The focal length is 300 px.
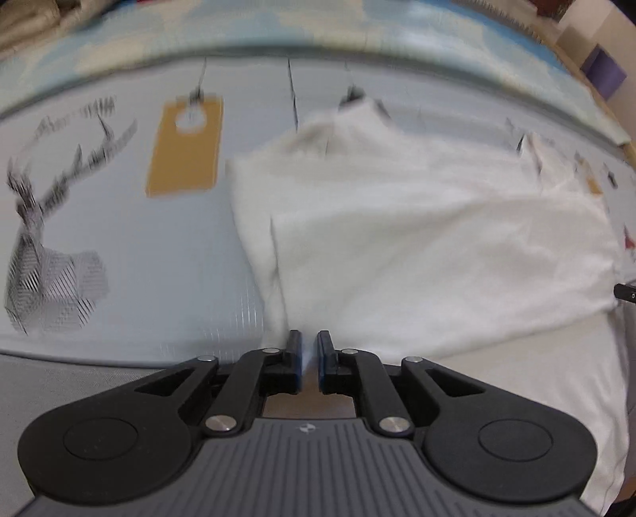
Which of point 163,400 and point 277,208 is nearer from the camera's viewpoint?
point 163,400

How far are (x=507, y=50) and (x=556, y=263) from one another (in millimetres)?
594

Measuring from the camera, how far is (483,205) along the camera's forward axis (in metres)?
0.233

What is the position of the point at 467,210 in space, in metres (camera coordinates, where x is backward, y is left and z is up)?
(-0.227, -0.135, 0.048)

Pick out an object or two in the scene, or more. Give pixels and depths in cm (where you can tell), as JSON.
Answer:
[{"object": "white garment", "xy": [417, 247], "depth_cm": 20.5}, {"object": "beige folded blanket", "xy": [24, 24]}]

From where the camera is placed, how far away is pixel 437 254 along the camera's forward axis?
0.682 ft

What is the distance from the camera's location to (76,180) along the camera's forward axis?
199mm

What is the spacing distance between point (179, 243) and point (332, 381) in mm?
151

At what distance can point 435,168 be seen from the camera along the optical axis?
0.840 ft

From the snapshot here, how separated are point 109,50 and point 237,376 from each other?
470mm

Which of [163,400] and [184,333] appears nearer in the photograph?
[163,400]

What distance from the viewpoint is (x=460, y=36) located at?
401 mm

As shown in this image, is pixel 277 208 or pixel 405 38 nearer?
pixel 277 208

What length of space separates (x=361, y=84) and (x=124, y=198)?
274mm

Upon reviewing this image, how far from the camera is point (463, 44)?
1.271ft

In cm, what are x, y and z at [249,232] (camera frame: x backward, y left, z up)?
(-19.4, 4.1, 2.3)

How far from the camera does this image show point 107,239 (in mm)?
188

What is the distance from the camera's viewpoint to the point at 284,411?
16.3 cm
